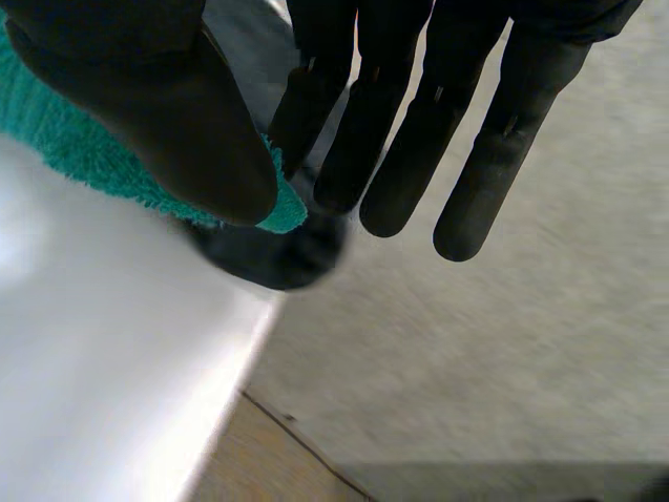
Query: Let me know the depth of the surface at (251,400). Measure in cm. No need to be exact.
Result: 113 centimetres
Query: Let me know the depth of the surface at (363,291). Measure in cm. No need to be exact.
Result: 82 centimetres
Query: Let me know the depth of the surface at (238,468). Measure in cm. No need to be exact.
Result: 105 centimetres
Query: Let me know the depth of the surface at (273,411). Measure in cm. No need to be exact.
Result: 112 centimetres
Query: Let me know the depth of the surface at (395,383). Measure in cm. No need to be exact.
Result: 95 centimetres
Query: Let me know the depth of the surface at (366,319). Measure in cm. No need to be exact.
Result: 86 centimetres
